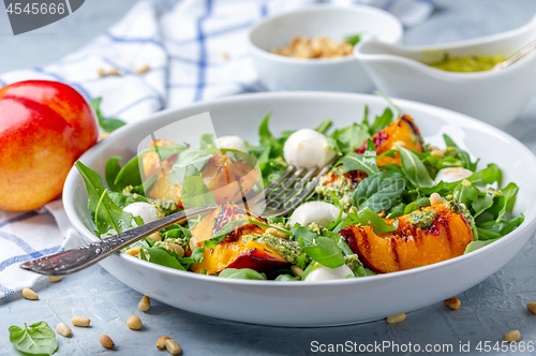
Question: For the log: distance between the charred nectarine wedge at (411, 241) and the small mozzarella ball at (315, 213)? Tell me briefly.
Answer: Around 2.2 inches.

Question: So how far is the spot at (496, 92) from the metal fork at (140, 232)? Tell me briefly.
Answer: Just about 10.9 inches.

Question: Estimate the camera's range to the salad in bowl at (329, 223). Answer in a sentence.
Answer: It's about 15.5 inches away.

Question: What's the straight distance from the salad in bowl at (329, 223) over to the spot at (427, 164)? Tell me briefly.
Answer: Straight line: 3.2 inches.

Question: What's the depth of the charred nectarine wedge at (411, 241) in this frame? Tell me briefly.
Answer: Approximately 14.1 inches.

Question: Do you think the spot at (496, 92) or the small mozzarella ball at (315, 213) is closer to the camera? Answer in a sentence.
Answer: The small mozzarella ball at (315, 213) is closer to the camera.

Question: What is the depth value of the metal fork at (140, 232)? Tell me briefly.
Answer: 14.0 inches, roughly.

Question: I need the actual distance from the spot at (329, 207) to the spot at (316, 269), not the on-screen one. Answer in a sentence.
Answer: That's roughly 2.4 inches.

